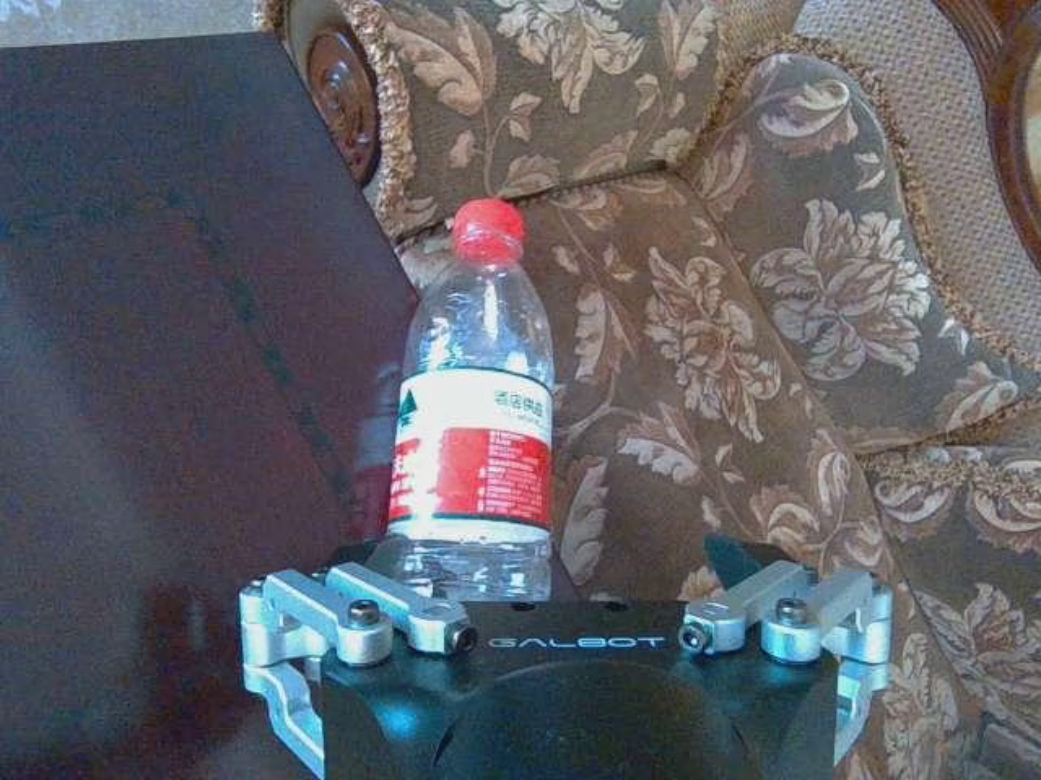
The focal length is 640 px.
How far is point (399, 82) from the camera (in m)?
0.623
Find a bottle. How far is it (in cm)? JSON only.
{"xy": [467, 532], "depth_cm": 22.4}
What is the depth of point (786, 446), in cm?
99.2
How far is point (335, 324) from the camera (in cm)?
27.9
